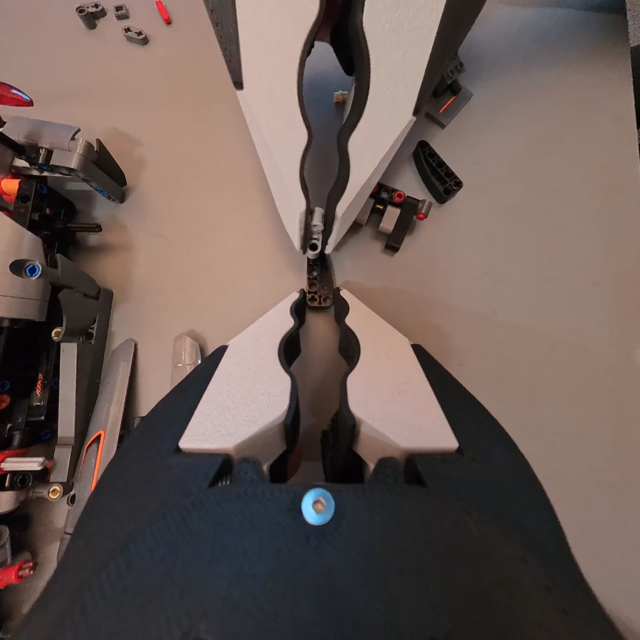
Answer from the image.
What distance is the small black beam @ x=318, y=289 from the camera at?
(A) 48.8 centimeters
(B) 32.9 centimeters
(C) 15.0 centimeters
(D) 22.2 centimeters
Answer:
C
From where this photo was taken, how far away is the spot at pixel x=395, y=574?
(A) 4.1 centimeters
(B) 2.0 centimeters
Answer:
A
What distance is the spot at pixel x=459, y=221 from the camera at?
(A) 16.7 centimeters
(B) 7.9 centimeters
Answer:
A
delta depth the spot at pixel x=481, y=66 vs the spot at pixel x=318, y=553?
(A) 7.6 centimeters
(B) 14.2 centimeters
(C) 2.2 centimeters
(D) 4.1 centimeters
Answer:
B
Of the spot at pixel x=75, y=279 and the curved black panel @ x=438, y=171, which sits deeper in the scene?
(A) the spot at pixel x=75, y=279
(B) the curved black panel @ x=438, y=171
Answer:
B
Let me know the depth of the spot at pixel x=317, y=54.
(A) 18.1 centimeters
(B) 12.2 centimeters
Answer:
A
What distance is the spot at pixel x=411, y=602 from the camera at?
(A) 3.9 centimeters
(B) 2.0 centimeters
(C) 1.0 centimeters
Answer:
A
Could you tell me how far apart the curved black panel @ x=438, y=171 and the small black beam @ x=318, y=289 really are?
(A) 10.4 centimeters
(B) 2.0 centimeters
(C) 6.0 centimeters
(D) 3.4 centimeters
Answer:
A
